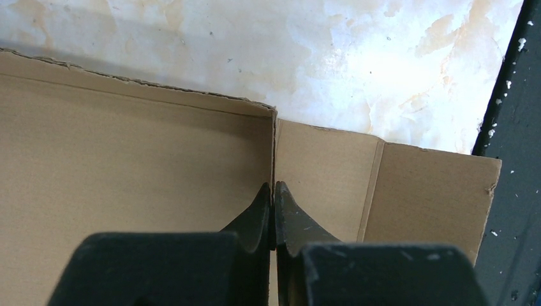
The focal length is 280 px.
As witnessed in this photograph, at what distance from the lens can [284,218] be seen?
0.094 metres

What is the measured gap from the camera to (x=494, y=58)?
0.532 ft

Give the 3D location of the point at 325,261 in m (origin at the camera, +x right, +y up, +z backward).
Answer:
(0.006, -0.013, -0.032)

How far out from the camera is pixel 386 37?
161 millimetres

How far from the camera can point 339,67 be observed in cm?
16.3

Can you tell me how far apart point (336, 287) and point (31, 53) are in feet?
0.702

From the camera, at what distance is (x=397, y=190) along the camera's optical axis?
0.498 feet

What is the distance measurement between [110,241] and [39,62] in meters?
0.185

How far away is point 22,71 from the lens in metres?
0.167

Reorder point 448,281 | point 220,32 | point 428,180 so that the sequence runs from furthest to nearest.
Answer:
point 220,32
point 428,180
point 448,281

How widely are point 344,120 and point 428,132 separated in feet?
0.171

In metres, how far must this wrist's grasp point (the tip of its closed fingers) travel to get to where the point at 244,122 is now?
0.045

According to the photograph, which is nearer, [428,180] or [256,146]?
[428,180]

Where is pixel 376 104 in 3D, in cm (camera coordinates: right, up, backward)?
(6.0, 2.9, -16.5)

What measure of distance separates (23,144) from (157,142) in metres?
0.091

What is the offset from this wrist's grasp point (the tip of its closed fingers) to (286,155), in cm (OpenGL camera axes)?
(0.7, 1.8, -1.6)

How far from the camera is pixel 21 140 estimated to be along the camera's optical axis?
0.177 metres

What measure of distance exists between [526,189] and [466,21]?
108 mm

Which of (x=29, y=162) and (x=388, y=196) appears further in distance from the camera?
(x=29, y=162)

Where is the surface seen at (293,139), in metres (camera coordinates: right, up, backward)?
(0.011, 0.008, -0.164)

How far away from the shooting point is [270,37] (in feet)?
0.528

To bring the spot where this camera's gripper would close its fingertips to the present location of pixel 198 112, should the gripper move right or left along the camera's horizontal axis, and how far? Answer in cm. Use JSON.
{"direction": "left", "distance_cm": 4.7}

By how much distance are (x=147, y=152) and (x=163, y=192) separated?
1.06 inches

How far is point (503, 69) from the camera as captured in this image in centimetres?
16.2

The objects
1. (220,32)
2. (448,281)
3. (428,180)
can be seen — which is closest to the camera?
(448,281)

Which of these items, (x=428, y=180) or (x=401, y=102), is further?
(x=401, y=102)

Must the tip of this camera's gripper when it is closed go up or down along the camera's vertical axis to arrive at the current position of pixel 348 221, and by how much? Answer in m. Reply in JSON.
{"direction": "down", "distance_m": 0.022}
